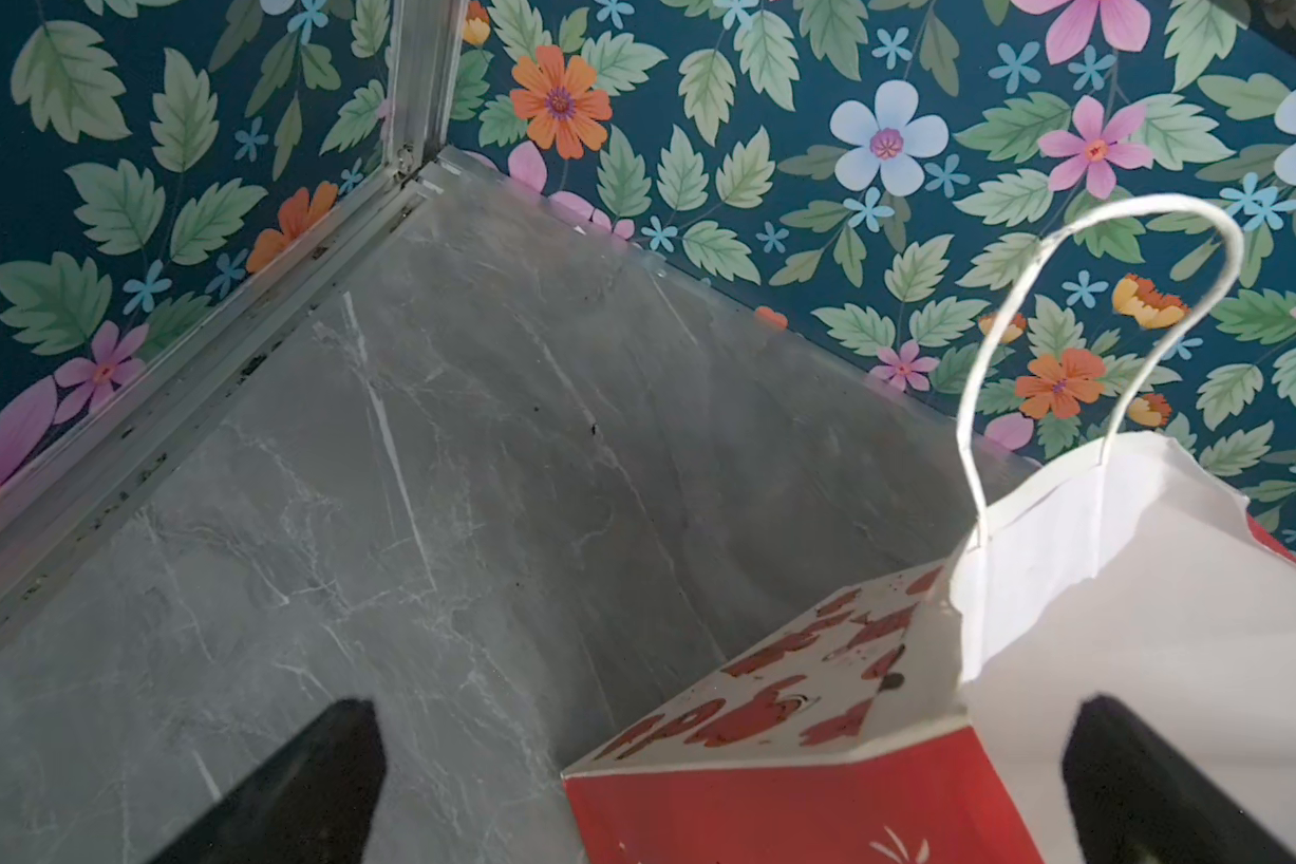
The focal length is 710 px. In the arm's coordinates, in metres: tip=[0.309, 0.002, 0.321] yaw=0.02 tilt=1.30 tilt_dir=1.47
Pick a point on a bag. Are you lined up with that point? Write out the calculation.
Bag: at (831, 810)
Going straight down, the gripper lands: below the image
Error right in the image ≈ 0.065 m
Error up in the image ≈ 0.019 m
Image right, in the arm's axes = (cos(yaw), sin(yaw)) = (cos(0.02), sin(0.02)) = (1.000, 0.020)
Image up, in the arm's axes = (-sin(yaw), cos(yaw)) = (-0.020, 1.000)
Move = error right · image right + error up · image up = 0.065 · (1.000, 0.020) + 0.019 · (-0.020, 1.000) = (0.065, 0.020) m
New position = tip + move = (0.309, 0.002) + (0.065, 0.020) = (0.374, 0.022) m
Distance to move = √(0.065² + 0.020²) = 0.068 m
Lined up (within 0.02 m)? 0.068 ≥ 0.02, so no
